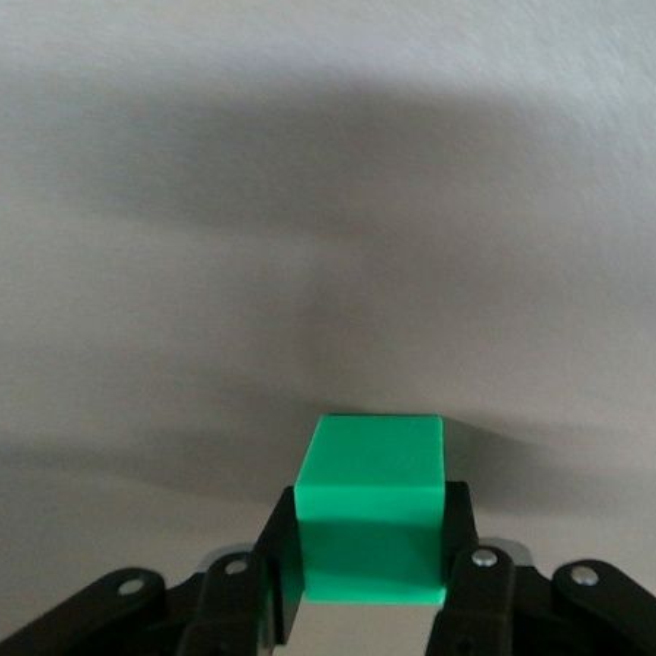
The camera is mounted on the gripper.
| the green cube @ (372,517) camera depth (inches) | 5.2 |
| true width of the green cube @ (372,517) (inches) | 1.4 |
